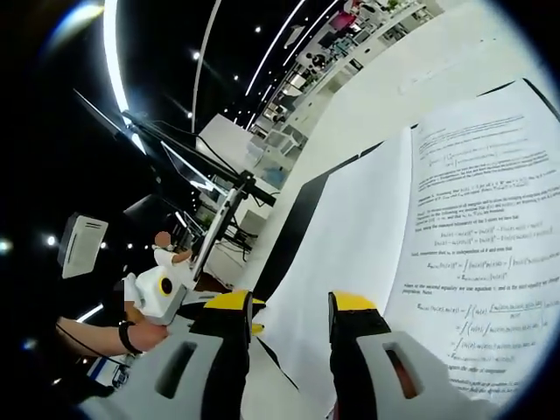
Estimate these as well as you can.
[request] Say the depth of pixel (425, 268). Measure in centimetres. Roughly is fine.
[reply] Approximately 9 centimetres.
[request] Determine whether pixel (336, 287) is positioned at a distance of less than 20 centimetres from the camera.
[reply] Yes.
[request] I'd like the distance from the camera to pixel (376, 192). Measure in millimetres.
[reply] Approximately 185 millimetres.
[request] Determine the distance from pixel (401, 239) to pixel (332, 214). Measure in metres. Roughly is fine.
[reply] Approximately 0.13 metres.
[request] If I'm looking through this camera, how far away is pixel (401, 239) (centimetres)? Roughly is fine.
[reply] Approximately 13 centimetres.
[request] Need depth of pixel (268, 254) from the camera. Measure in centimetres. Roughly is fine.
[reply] Approximately 38 centimetres.
